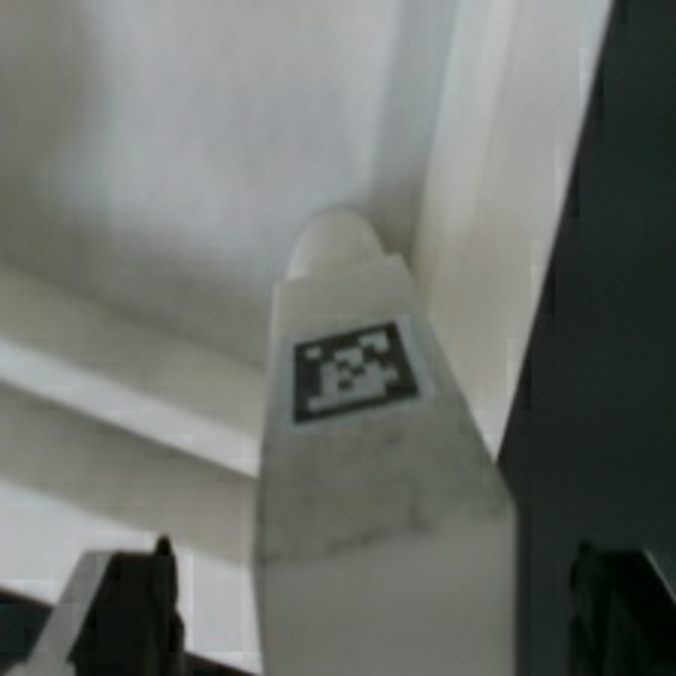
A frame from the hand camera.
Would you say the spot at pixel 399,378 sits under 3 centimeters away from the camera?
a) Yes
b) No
b)
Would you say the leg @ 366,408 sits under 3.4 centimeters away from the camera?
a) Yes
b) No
b)
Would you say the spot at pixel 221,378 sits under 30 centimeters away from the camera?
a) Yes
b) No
a)
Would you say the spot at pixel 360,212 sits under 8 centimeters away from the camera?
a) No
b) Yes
a)
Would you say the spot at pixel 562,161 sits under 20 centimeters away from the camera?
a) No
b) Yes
b)
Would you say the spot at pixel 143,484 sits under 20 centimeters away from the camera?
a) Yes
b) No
a)
